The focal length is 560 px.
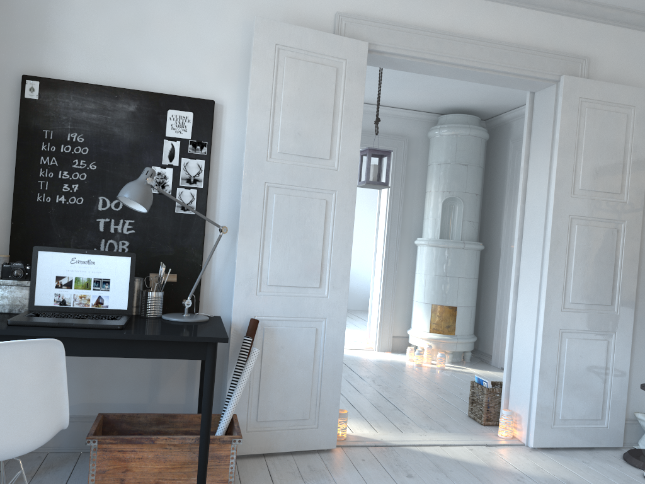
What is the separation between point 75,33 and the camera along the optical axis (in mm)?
2890

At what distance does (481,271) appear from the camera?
668 centimetres

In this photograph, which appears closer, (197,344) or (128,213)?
(197,344)

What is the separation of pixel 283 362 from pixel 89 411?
3.46ft

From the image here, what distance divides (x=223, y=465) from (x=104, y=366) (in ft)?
2.98

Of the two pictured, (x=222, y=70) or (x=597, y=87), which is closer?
(x=222, y=70)

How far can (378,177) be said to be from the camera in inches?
186

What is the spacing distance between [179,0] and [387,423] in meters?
2.91

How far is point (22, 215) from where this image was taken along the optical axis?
2804 mm

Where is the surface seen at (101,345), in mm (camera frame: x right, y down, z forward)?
(-904, 379, 2280)

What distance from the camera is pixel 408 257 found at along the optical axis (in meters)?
6.59

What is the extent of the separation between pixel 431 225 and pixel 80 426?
4.30 m

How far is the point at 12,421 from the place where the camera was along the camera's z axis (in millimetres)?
1728

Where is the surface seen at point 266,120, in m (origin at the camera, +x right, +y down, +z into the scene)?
(-0.30, -0.70, 2.97)

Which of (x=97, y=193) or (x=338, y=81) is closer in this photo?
(x=97, y=193)

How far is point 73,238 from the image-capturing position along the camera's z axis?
286 cm

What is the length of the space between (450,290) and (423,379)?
3.92 feet

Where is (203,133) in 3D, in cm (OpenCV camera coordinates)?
(-64, -63, 300)

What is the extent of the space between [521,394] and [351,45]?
2.44 m

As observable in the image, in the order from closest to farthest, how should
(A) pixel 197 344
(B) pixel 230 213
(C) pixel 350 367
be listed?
(A) pixel 197 344, (B) pixel 230 213, (C) pixel 350 367

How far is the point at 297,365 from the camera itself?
3.09 m

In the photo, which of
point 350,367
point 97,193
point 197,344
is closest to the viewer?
point 197,344

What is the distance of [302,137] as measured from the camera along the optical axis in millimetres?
3047
